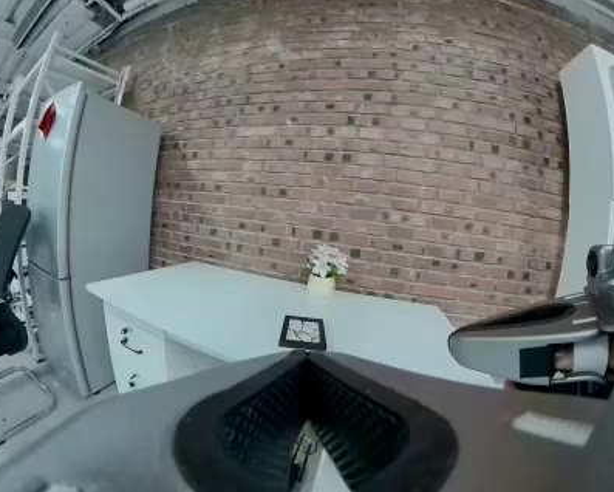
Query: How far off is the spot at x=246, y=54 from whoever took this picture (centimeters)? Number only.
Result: 101.5
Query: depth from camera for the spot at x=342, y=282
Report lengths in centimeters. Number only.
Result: 101.4
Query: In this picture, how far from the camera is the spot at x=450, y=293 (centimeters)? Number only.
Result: 90.8
